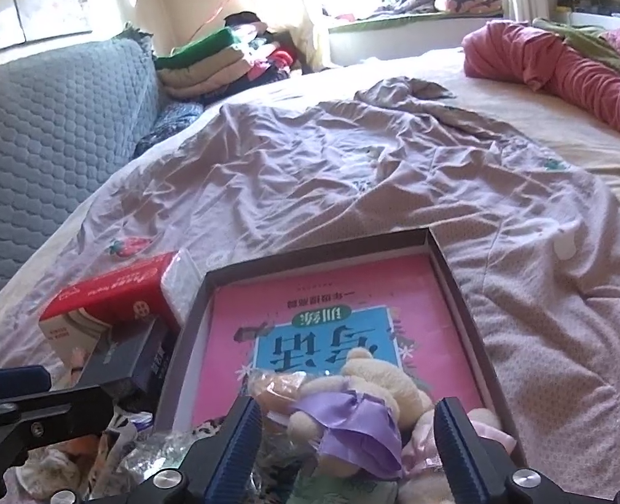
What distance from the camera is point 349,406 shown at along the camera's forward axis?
0.566 feet

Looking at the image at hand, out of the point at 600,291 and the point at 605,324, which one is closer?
the point at 605,324

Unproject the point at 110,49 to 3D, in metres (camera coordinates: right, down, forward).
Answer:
(-0.921, -0.950, 1.385)

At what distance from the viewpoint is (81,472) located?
241mm

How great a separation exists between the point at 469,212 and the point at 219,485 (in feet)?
1.31

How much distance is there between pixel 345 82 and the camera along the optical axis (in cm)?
126.9

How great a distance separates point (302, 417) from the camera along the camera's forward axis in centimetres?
16.8

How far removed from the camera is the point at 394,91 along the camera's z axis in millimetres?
767

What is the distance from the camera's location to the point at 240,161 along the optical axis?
68.5 cm

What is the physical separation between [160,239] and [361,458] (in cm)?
50.8

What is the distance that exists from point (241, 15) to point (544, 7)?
225.0 centimetres

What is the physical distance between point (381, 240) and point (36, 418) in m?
0.31

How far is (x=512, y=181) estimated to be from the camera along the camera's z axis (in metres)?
0.43

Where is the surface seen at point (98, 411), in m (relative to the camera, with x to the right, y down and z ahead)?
(-0.084, 0.058, 0.121)

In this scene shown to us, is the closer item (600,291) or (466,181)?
(600,291)

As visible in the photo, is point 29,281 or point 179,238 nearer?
point 179,238

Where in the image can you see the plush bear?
(377, 377)

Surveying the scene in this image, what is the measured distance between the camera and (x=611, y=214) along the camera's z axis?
11.81 inches
